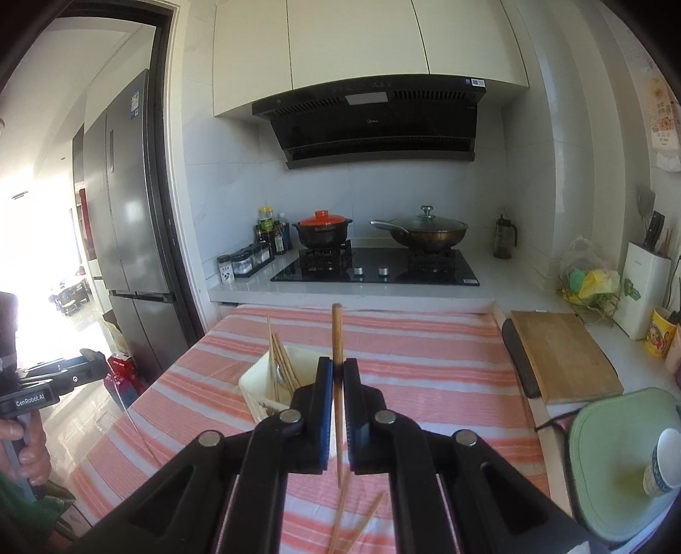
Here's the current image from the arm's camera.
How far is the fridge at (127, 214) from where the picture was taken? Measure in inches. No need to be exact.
34 inches.

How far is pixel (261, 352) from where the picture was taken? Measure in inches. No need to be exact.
25 inches.

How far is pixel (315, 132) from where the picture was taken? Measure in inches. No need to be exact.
38 inches.

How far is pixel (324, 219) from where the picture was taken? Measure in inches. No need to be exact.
40 inches.

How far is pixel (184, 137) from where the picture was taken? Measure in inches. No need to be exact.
28 inches.

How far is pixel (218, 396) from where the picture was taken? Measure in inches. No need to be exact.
20 inches.

